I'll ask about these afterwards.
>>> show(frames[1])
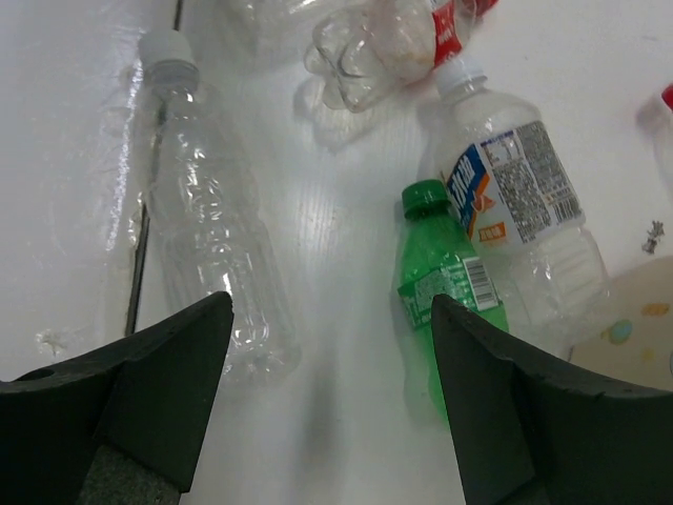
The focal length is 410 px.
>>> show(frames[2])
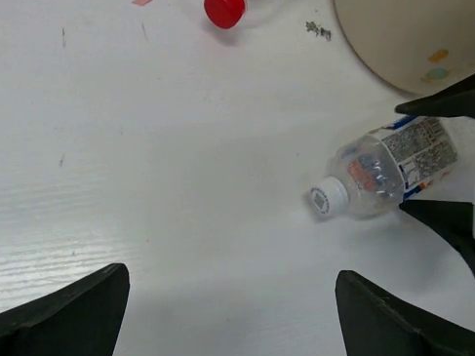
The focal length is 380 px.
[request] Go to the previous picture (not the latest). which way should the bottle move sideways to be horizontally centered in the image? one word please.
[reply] right
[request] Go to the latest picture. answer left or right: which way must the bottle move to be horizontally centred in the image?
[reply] left
